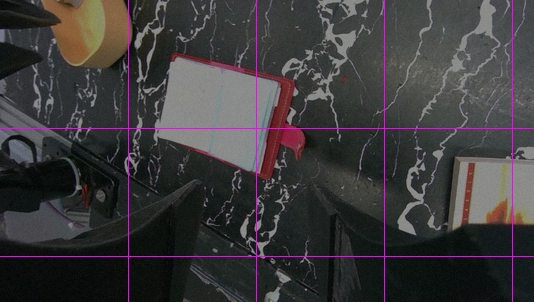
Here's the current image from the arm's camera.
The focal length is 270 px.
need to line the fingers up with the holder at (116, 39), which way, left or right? left
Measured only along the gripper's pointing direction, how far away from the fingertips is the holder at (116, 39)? about 24.1 cm
